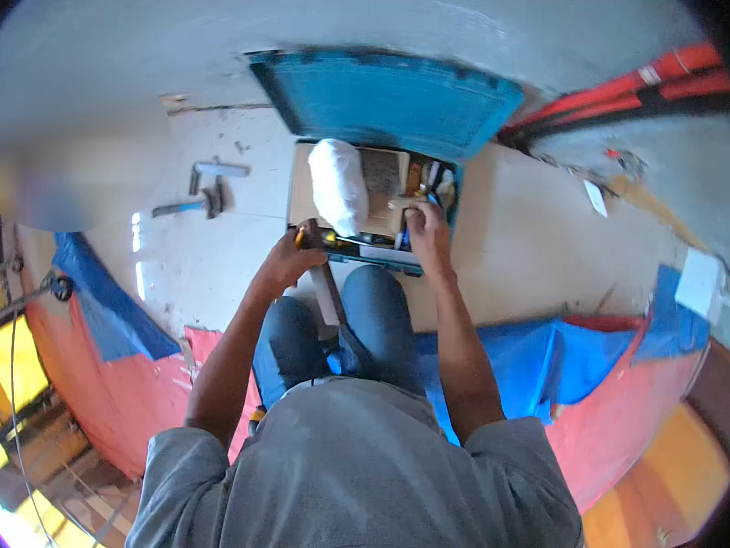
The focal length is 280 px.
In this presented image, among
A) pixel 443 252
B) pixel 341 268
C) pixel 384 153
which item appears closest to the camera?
pixel 443 252

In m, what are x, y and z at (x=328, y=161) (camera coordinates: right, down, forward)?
(-0.073, -0.231, 0.542)

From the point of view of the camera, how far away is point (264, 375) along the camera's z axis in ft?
1.88

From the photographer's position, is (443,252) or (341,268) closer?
(443,252)

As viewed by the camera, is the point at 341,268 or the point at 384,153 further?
the point at 341,268

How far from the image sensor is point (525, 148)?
646mm

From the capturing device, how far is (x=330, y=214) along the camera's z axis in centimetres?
61.8

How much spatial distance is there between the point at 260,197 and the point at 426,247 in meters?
0.51

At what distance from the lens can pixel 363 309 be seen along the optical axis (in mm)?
644

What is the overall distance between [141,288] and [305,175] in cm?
80.3

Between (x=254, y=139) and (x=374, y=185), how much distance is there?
0.38 m

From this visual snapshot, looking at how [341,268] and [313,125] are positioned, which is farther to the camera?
[341,268]

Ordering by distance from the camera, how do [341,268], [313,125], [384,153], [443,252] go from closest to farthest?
[443,252] < [313,125] < [384,153] < [341,268]

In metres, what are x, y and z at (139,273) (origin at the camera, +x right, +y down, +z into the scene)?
(-0.854, -0.007, 0.814)

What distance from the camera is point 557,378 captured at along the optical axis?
812 mm

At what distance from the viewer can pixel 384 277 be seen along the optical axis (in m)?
0.70

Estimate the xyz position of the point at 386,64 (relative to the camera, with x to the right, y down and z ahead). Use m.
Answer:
(0.035, -0.302, 0.323)

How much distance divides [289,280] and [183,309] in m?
0.69

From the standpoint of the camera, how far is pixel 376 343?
1.960 feet

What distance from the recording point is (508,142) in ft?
2.14

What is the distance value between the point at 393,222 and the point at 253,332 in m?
0.41

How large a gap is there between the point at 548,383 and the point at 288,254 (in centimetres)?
96.3

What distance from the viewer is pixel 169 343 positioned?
90.5 cm
